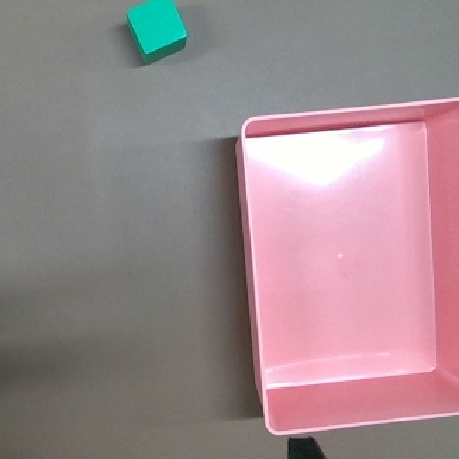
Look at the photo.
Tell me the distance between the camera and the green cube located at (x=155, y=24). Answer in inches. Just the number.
21.7
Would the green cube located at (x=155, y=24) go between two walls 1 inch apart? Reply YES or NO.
NO.
